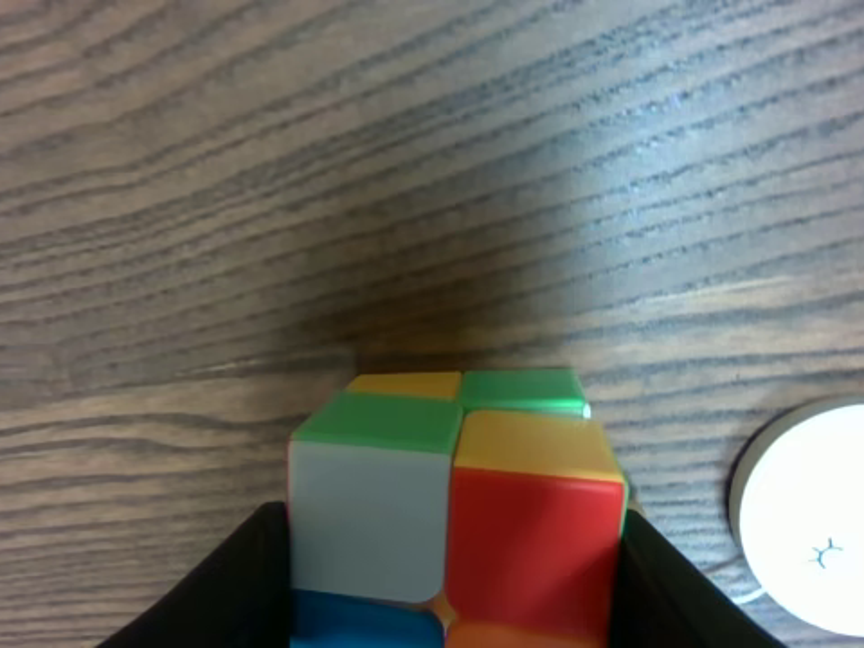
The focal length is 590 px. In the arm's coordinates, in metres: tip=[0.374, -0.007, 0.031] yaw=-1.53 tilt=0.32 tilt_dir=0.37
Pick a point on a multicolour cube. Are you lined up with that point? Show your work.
Multicolour cube: at (458, 488)
Spot straight below the gripper: (451, 532)
Offset right in the picture ≈ 0.003 m
Offset up in the picture ≈ 0.013 m
Picture right, in the arm's axes = (cos(yaw), sin(yaw)) = (cos(-1.53), sin(-1.53)) = (0.041, -0.999)
Picture up, in the arm's axes = (-sin(yaw), cos(yaw)) = (0.999, 0.041)
Move = offset right × picture right + offset up × picture up = 0.003 × (0.041, -0.999) + 0.013 × (0.999, 0.041) = (0.013, -0.002) m
Goal = tip + move = (0.374, -0.007) + (0.013, -0.002) = (0.387, -0.009) m
Distance to move = √(0.013² + (-0.002)²) = 0.013 m
Lined up (within 0.02 m)? 0.013 < 0.02, so yes
